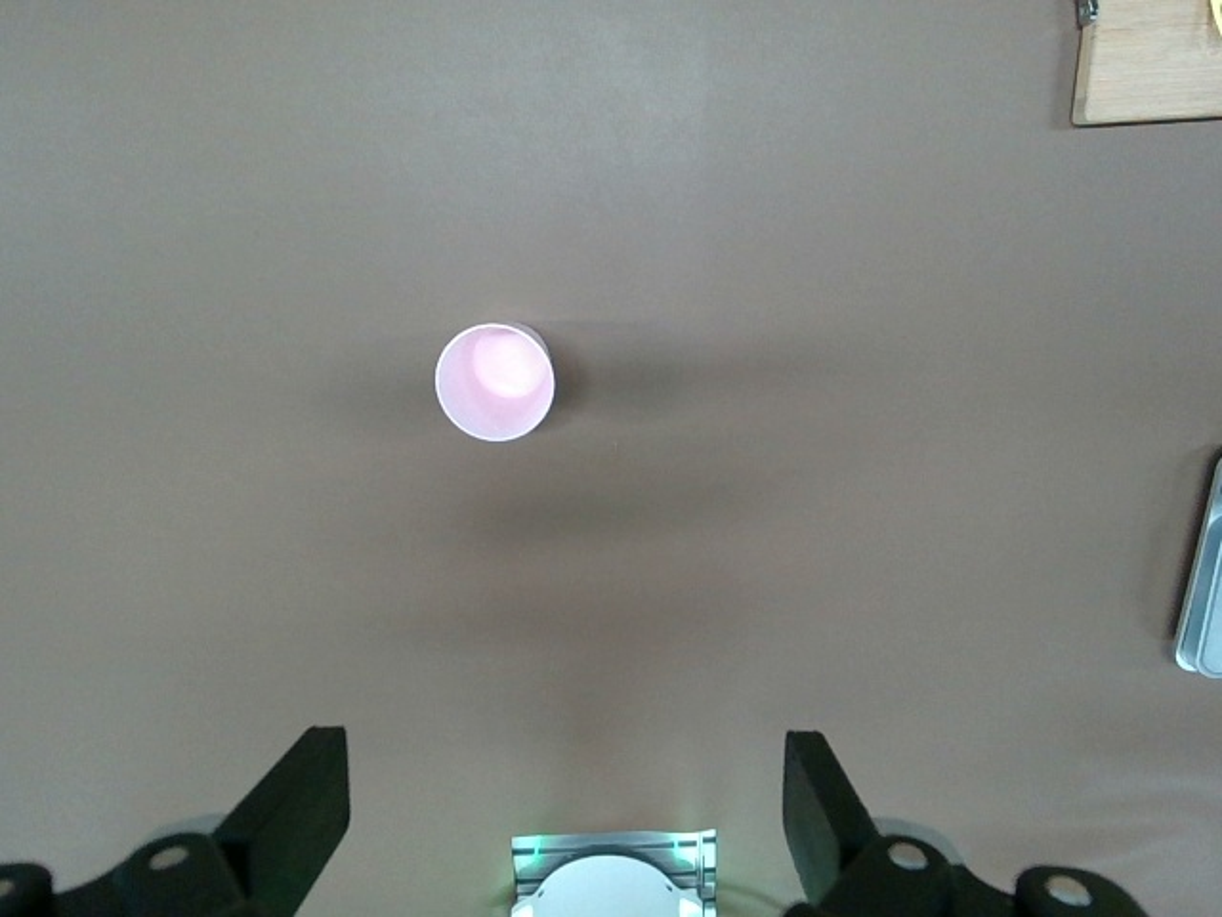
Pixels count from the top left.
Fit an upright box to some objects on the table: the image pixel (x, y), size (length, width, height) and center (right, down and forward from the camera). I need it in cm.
- white cup: [493, 381]; [7.4, 6.6, 6.4]; [-7.9, -5.6, 52.3] cm

